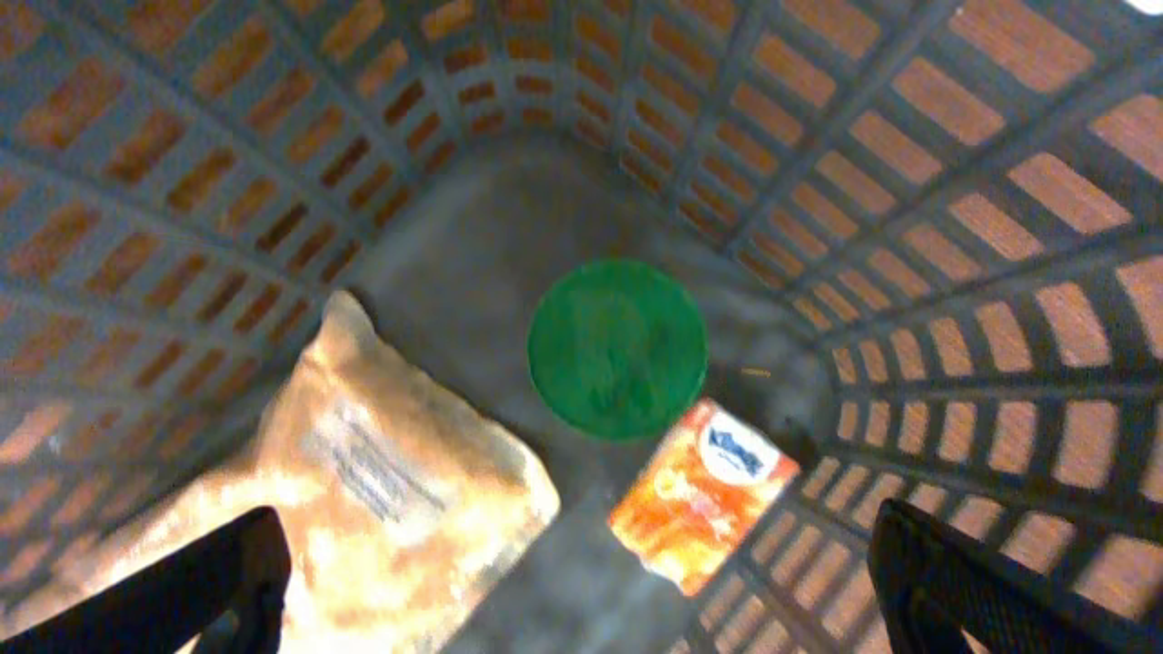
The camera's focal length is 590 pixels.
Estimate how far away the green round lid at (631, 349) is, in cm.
21.0
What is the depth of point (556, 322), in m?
0.214
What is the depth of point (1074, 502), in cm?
14.4
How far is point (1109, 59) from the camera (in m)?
0.106
